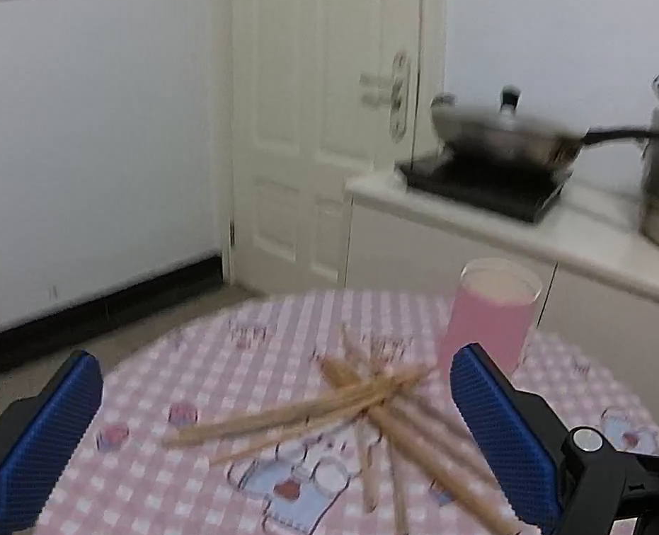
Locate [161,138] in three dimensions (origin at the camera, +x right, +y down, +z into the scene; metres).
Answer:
(-0.649, -0.500, 1.564)

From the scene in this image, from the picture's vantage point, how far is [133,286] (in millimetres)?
1683

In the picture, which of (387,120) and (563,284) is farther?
(387,120)

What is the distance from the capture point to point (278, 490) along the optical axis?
0.981 feet

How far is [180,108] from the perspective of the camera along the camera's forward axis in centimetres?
157.6

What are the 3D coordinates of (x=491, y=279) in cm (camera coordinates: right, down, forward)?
(16.5, 1.5, 42.4)

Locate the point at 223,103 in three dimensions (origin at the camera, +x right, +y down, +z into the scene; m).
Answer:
(-0.424, -0.665, 1.654)

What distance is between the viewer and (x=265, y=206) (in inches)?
66.75

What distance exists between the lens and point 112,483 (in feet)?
0.909

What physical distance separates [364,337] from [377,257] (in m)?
0.312

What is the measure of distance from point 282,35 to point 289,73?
0.142 m

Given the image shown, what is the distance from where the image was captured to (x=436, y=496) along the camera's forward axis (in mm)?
299

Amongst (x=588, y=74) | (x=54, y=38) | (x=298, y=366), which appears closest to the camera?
(x=298, y=366)

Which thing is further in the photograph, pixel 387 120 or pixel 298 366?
pixel 387 120

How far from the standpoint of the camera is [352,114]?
1.299 meters

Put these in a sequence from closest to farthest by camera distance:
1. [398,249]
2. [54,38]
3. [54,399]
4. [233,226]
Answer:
[54,399]
[398,249]
[54,38]
[233,226]

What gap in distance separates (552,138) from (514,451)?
2.294ft

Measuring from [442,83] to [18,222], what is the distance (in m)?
1.432

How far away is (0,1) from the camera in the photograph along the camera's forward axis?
89.0 cm

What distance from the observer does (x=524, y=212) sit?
63.0cm

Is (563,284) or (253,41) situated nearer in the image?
(563,284)

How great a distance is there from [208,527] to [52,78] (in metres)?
1.461

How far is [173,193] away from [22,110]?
72.2 cm
